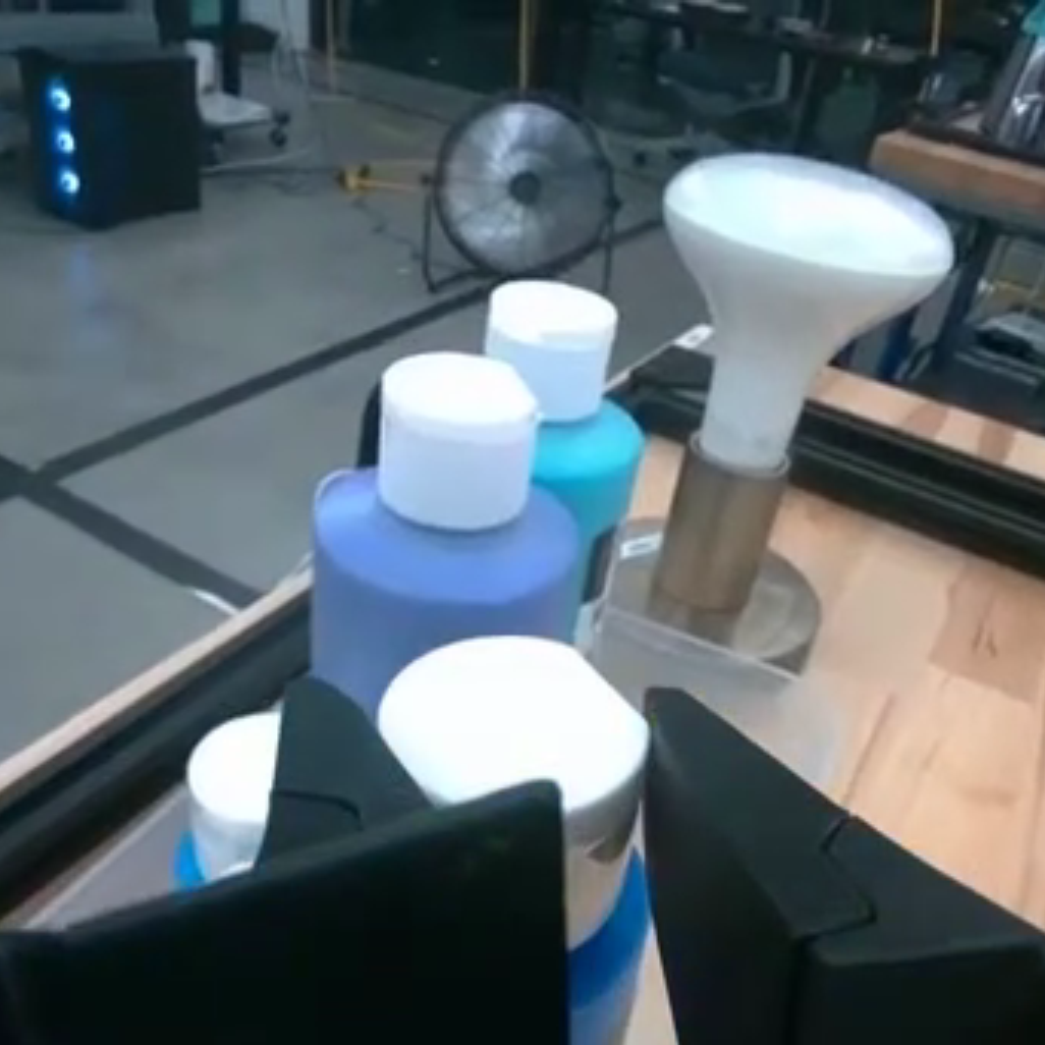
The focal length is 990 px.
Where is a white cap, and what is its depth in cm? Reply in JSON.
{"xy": [459, 410], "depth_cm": 16.1}
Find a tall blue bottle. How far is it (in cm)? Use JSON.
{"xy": [447, 545], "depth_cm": 16.9}
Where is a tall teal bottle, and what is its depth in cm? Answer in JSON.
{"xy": [554, 322], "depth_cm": 20.3}
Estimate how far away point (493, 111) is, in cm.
284.5
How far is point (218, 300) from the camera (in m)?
2.73
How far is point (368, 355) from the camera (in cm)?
258.4
